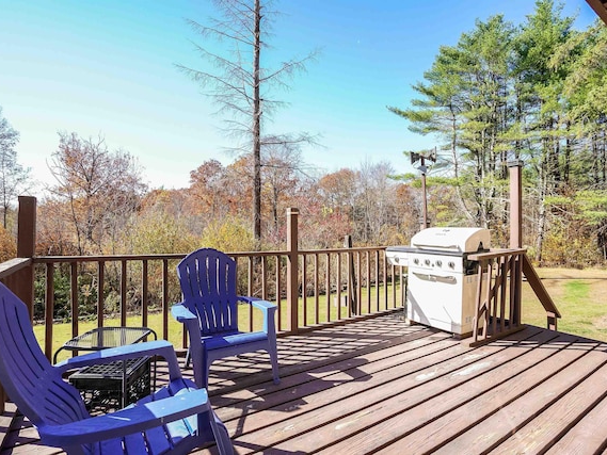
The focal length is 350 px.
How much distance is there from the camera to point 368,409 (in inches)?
86.2

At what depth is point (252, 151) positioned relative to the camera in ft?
30.3

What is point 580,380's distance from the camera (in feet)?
8.53

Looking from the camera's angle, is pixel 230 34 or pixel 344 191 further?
pixel 344 191

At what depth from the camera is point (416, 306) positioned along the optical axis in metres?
4.10

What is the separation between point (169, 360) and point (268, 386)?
1.09 meters

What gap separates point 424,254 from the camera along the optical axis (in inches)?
153

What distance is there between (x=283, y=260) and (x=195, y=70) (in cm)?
511

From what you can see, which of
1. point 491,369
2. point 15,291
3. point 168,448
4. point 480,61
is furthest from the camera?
point 480,61

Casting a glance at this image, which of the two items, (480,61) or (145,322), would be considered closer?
(145,322)

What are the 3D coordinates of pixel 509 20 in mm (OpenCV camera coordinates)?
(7773, -7807, 13059)

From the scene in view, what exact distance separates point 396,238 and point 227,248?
784cm

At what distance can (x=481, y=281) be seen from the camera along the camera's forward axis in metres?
3.52

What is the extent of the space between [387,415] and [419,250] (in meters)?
2.19

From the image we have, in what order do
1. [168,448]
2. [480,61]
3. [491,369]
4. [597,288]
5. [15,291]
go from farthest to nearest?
[480,61]
[597,288]
[491,369]
[15,291]
[168,448]

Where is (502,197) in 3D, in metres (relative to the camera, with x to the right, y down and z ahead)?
(7.66, -1.15, 13.28)

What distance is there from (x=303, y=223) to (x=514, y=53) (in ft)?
33.7

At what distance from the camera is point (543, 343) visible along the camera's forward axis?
11.5 ft

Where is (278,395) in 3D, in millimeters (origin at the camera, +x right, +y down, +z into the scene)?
(-167, 1164, 2426)

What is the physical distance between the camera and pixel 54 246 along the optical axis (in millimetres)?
9078

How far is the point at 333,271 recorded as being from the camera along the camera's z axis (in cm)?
941

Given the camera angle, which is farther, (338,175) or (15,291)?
(338,175)

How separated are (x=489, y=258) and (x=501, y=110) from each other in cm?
1281
